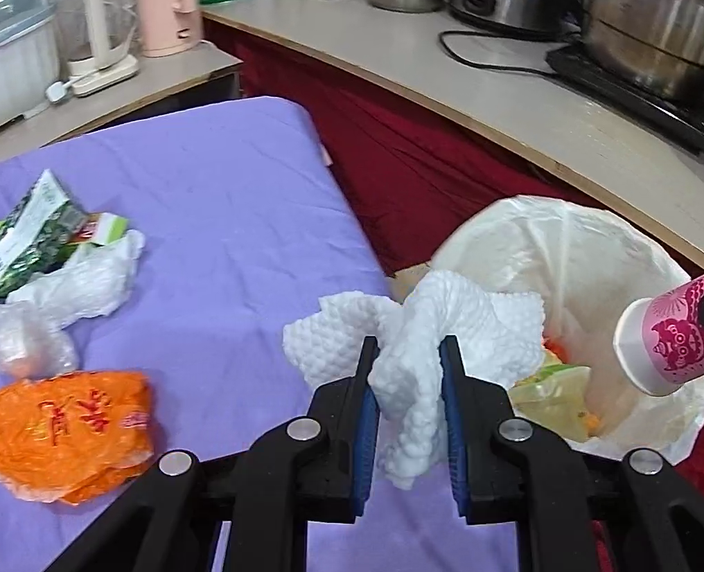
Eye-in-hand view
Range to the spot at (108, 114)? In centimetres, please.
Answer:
57.6
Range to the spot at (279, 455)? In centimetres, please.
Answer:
7.4
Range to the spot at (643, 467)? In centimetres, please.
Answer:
5.9
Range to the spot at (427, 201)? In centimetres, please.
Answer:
69.7
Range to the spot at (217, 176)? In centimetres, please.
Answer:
42.1
